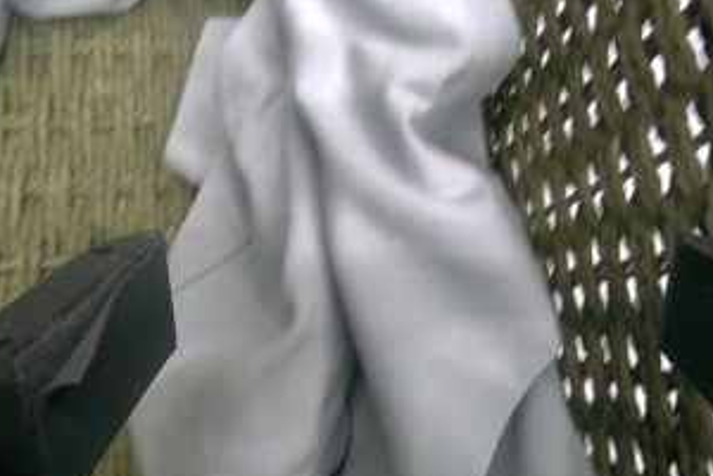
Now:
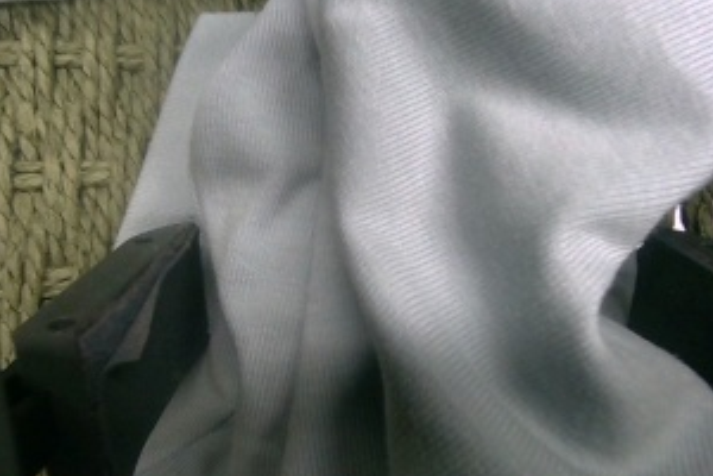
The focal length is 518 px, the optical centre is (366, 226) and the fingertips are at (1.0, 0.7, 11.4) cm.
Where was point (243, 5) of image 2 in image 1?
[232, 14]
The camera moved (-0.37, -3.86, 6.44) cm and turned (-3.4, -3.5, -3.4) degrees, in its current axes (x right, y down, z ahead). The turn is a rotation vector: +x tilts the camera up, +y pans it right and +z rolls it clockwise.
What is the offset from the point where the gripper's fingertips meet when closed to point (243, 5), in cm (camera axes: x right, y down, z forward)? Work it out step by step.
Match in image 1: (232, 14)
Lens distortion: small
Corrected for the turn = (232, 14) rotated by (3.4, 3.5, 3.4) degrees = (276, -27)
Parallax in x = 276 - 243 = 33 px
Pixels from centre = 276 - 366 = -90 px
Depth = (focal length * move right - pixels from centre * move ahead) / parallax = (518 * (-0.37) - (-90) * 6.44) / 33 = (-191.66 - (-579.6)) / 33 = 387.94 / 33 = 11.8 cm
Right of the camera = (x - centre x) * depth / focal length = (243 - 366) * 11.8 / 518 = -2.8 cm
Down from the camera = (y - centre y) * depth / focal length = (5 - 226) * 11.8 / 518 = -5.0 cm
From the fingertips = (right, down, depth) - fingertips = (-2.8, -5.0, 11.8) - (1.0, 0.7, 11.4) = (-3.8, -5.7, 0.4) cm
Between the fingers? no
